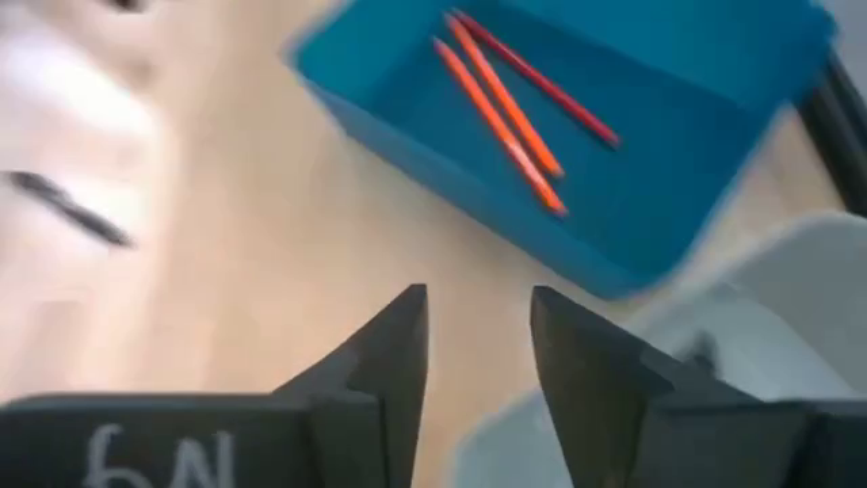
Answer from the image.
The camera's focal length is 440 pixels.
Relative to where the hand is now, is the white bin at (778, 312) left or right?
right
The blue tray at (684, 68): offset from the fingertips, in the hand frame?
6.4 inches to the right; 2.4 inches up; 8.9 inches forward
find the forward offset of the white bin at (778, 312) from the fingertips along the tool axis
4.1 inches
